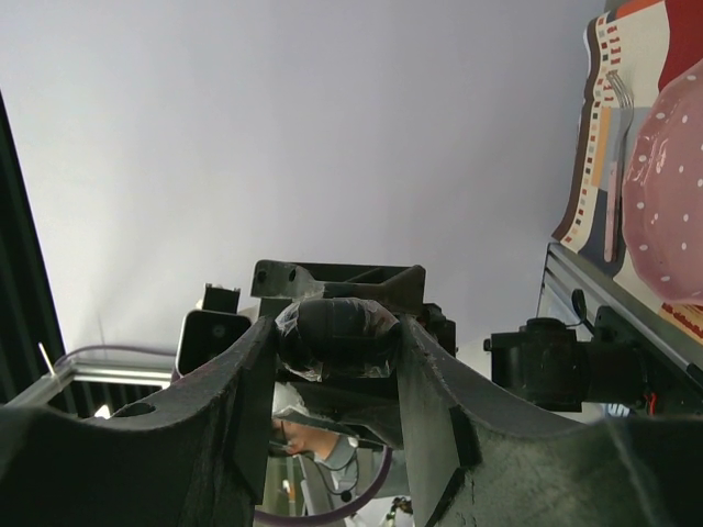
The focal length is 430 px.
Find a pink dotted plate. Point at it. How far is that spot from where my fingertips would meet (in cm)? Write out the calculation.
Where the fingertips would meet: pixel (340, 325), depth: about 14.9 cm
Pink dotted plate: pixel (662, 186), depth: about 39.9 cm
Forward = object depth - fingertip depth = 39.9 - 14.9 = 25.0 cm
Right of the fingertips: about 29.6 cm
Down from the fingertips: about -9.6 cm
Straight-line distance = sqrt(forward^2 + right^2 + down^2) = sqrt(25.0^2 + 29.6^2 + (-9.6)^2) = 39.9 cm
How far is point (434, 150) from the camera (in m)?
0.665
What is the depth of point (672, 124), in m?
0.385
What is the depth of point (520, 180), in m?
0.666
